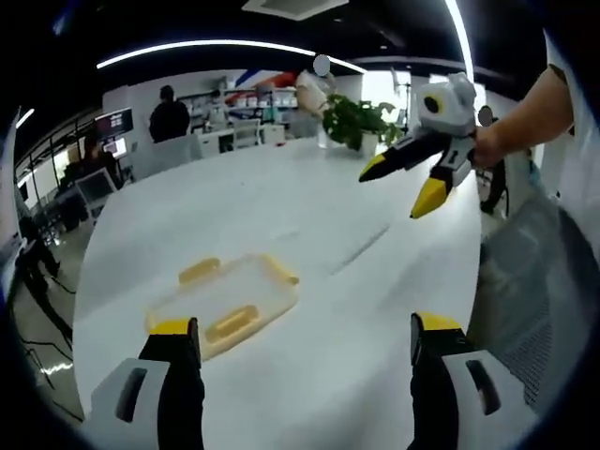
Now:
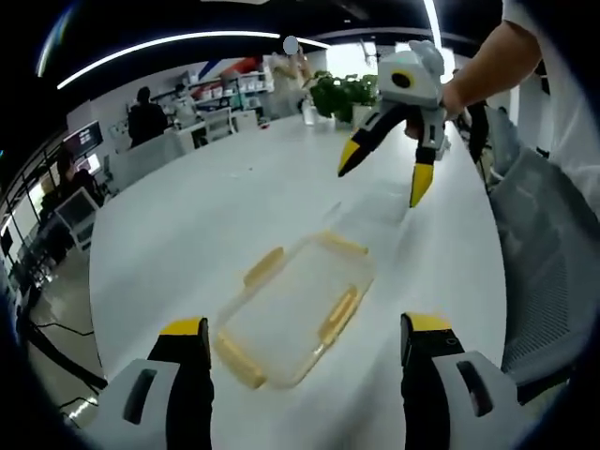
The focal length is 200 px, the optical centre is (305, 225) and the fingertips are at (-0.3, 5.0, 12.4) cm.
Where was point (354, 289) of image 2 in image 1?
[254, 310]
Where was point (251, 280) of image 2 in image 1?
[186, 280]
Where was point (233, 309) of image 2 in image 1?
[167, 299]
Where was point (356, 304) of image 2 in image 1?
[257, 325]
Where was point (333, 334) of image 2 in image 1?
[222, 341]
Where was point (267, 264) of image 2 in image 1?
[199, 270]
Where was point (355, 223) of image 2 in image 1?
[305, 252]
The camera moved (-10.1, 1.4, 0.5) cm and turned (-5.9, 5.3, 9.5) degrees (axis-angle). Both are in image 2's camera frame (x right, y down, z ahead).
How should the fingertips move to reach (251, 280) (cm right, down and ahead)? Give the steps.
In image 1: (186, 280)
Lens distortion: too large to triangulate
Estimated depth ≈ 19.8 cm
Right of the camera ≈ -5.6 cm
Down from the camera ≈ 5.8 cm
Offset = (right, down, depth) - fingertips = (-5.6, 5.8, 19.8) - (-0.3, 5.0, 12.4) = (-5.3, 0.8, 7.4) cm
Between the fingers? no
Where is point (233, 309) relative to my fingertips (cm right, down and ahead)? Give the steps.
In image 1: (167, 299)
Lens distortion: too large to triangulate
Estimated depth ≈ 19.6 cm
Right of the camera ≈ -7.9 cm
Down from the camera ≈ 9.3 cm
Offset = (right, down, depth) - fingertips = (-7.9, 9.3, 19.6) - (-0.3, 5.0, 12.4) = (-7.6, 4.3, 7.2) cm
Between the fingers? no
